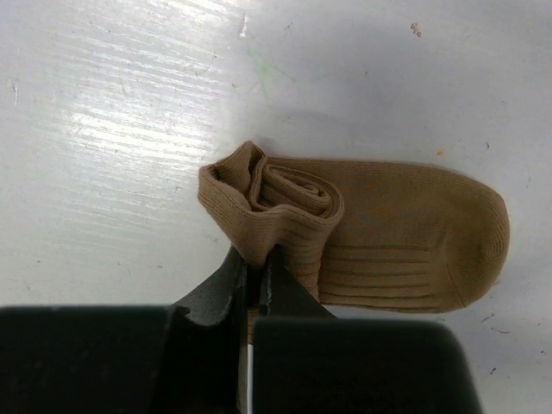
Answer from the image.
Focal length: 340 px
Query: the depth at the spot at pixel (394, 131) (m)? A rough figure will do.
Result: 0.15 m
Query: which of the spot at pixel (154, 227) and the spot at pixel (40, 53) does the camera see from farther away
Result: the spot at pixel (154, 227)
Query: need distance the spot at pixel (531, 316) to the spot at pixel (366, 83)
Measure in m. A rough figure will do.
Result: 0.18 m
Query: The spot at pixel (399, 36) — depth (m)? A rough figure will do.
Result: 0.14 m
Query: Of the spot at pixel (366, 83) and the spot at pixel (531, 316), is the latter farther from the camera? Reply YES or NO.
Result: YES
